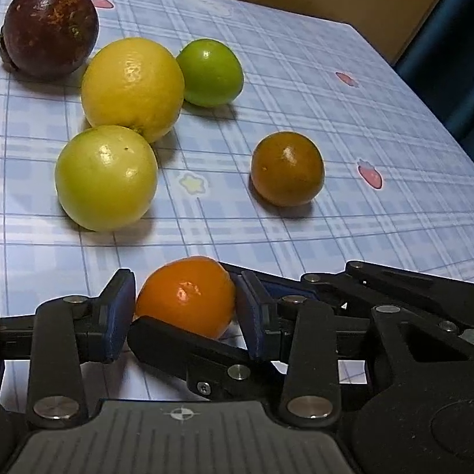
Loading items starting from the right side of the image, is the lemon at (x=134, y=81) loaded after or before the dark purple fruit at (x=48, y=37)? -> before
After the dark purple fruit at (x=48, y=37) and the lemon at (x=134, y=81) trade places, the lemon at (x=134, y=81) ends up on which side of where it started in the image, right or left? -> left
In standard image coordinates, is the x value of the apple at (x=105, y=175) less than half the image width? -> yes
